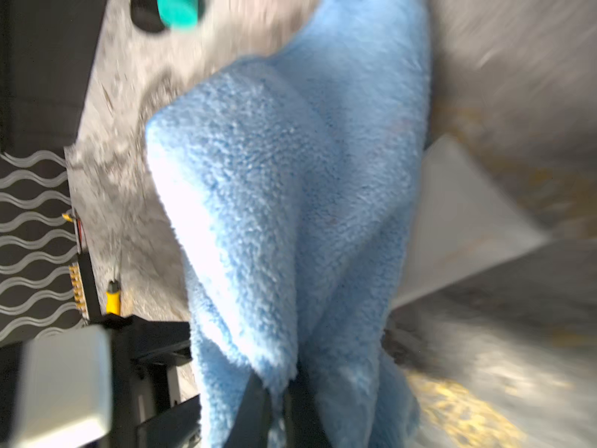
Q: What's nearer the camera in this picture, the pale flat wedge seen at [467, 221] or point [55, 88]? Reply in plain English.
A: Should be the pale flat wedge seen at [467, 221].
Q: Please determine how far apart point [384, 52] and the pale flat wedge seen at [467, 221] are. (in centimetres) Reply in plain English.
A: Estimated: 7.3 centimeters.
Q: Is point [69, 233] or point [434, 66] the nearer one? Reply in plain English.
A: That's point [434, 66].
